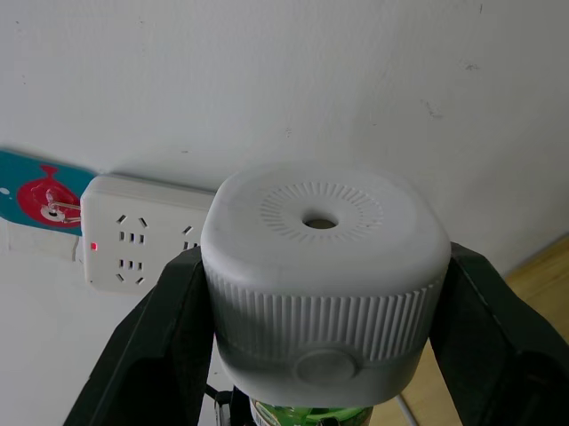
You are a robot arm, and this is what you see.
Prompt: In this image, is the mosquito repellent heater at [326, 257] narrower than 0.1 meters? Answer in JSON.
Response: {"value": true}

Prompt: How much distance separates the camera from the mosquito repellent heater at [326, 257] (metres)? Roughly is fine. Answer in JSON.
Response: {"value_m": 0.07}

